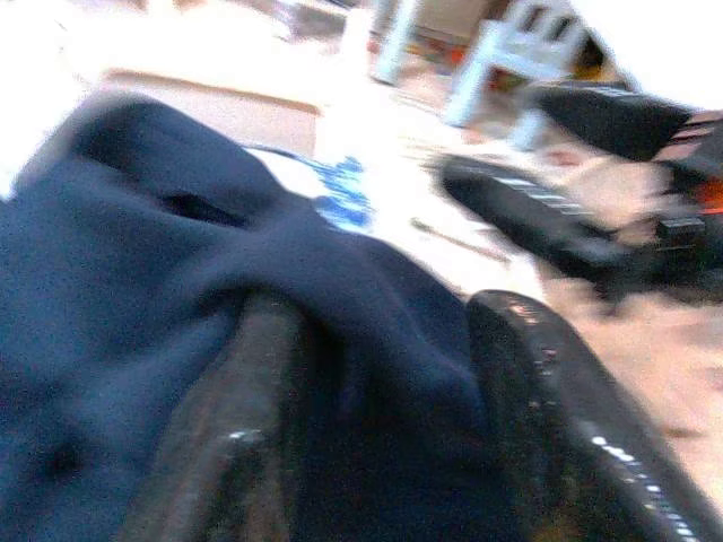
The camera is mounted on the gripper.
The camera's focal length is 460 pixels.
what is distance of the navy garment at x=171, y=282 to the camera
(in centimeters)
9.4 cm
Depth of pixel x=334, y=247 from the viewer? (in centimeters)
8.4 cm
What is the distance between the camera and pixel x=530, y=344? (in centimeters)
6.9 cm
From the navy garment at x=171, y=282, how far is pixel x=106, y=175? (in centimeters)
3.0 cm
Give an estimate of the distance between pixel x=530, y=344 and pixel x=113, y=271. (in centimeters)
8.3 cm
